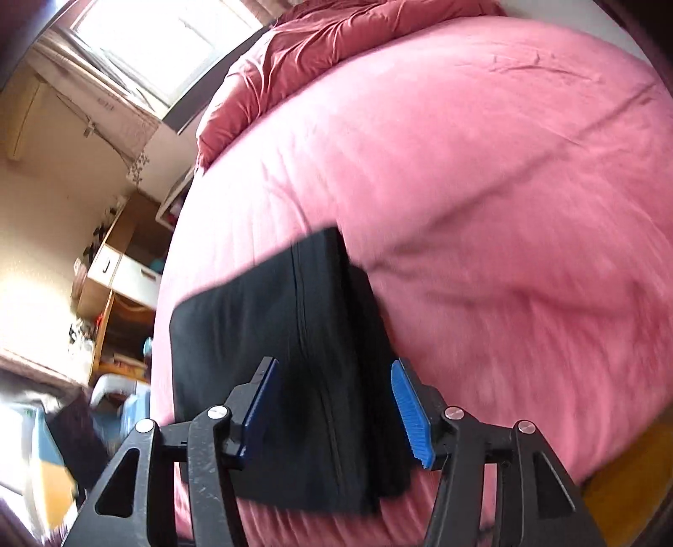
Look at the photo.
Taking depth into account, pixel 455,205 and pixel 135,374 are 172.8 cm apart.
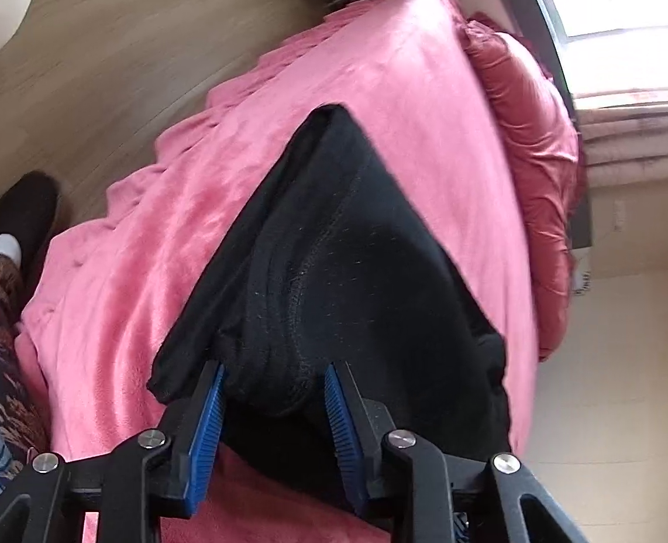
Taking depth into account, pixel 539,78 and pixel 413,489 are 137.0 cm apart.
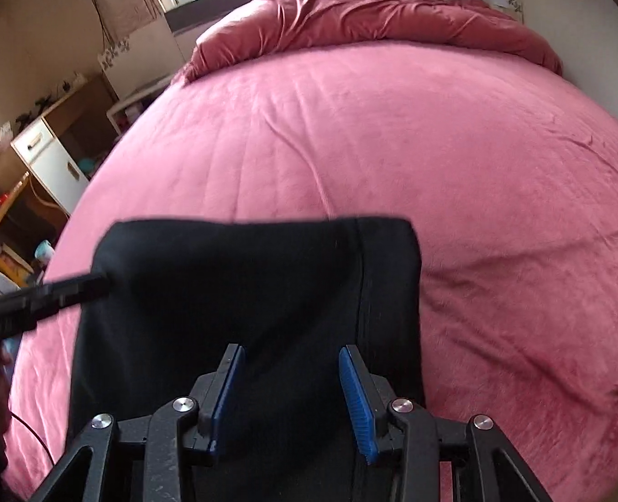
Taking depth into account, pixel 309,293 and pixel 478,383 are 15.1 cm apart.
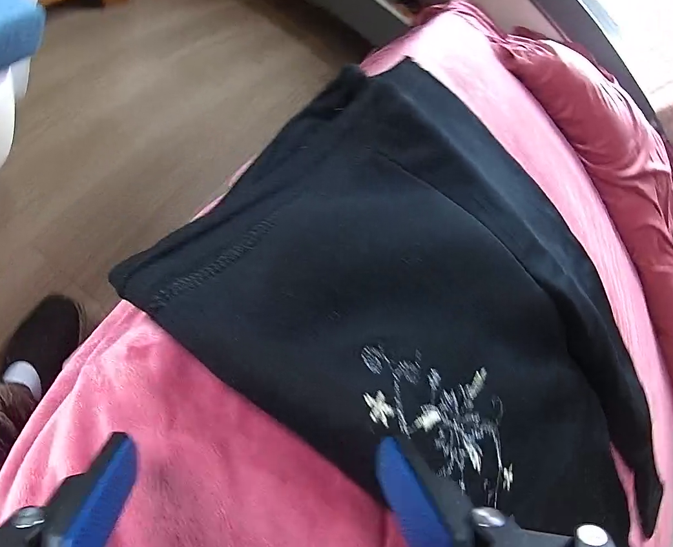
Taking depth into account, pixel 286,288 and pixel 534,505 are 21.1 cm apart.
